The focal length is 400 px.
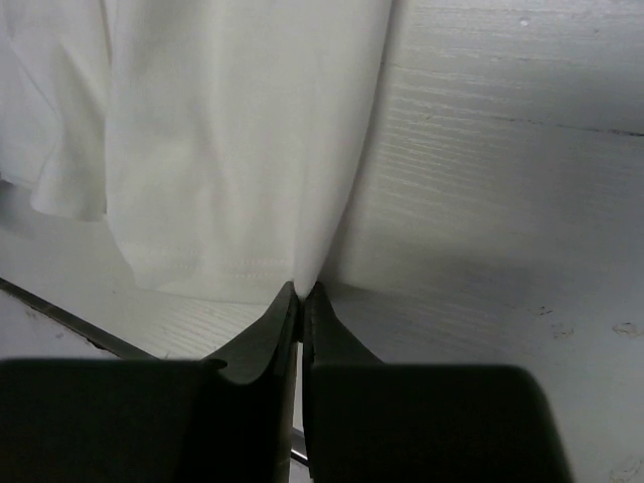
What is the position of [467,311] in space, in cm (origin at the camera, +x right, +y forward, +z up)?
(4.5, 12.2, -2.0)

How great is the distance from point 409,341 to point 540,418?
4.26 inches

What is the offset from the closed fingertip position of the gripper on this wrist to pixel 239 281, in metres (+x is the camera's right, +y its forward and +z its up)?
(-0.027, 0.011, 0.003)

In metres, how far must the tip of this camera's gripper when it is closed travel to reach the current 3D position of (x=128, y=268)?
0.106

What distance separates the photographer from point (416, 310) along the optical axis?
0.428 feet

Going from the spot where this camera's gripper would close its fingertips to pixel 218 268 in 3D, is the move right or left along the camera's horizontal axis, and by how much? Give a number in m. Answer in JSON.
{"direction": "left", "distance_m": 0.036}

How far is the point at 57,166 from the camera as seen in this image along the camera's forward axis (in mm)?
167

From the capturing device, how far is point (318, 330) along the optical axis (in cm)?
9.5

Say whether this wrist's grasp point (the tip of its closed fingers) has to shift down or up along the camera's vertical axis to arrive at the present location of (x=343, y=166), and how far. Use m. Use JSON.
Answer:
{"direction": "up", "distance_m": 0.041}

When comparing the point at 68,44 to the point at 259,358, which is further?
the point at 68,44

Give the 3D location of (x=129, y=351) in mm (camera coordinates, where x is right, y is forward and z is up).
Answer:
(-115, 232, -62)

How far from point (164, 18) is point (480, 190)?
0.373 feet

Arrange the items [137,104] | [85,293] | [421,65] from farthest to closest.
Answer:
[85,293]
[137,104]
[421,65]

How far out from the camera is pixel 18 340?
302mm

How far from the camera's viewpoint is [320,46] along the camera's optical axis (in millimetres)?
109

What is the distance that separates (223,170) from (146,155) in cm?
3.5

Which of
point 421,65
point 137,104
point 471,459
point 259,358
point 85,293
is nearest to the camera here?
point 471,459

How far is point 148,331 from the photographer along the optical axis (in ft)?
0.713

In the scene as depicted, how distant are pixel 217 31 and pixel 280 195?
0.180 feet

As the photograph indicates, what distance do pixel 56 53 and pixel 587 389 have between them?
0.223m

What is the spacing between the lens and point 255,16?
4.56 inches

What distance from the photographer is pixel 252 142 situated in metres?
0.134

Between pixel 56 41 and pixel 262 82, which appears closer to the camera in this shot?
pixel 262 82

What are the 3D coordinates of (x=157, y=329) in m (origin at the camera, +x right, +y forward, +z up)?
(-0.089, 0.212, -0.044)

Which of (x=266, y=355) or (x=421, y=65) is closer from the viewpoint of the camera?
(x=266, y=355)

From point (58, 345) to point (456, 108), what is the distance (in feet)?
0.968

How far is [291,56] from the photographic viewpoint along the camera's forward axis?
0.116m
